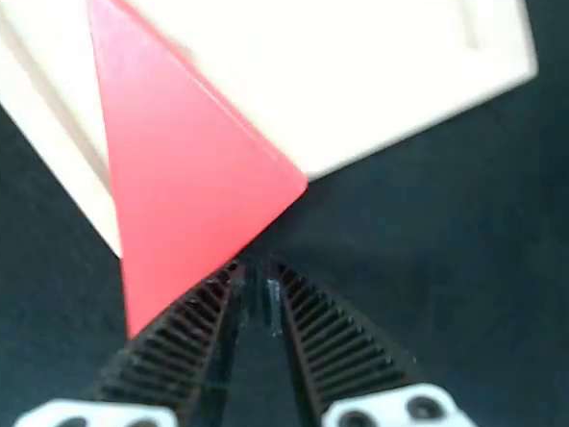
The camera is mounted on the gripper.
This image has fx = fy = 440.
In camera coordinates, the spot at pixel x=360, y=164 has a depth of 12.8 cm.
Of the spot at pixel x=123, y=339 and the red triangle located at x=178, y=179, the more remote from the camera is the spot at pixel x=123, y=339.
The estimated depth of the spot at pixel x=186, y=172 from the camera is 12.4 cm.
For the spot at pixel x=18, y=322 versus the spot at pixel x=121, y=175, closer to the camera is the spot at pixel x=121, y=175.
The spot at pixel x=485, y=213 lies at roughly 13.7 cm from the camera.
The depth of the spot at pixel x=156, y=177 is 12.4 cm.
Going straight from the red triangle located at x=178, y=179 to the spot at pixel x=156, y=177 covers 0.6 cm.
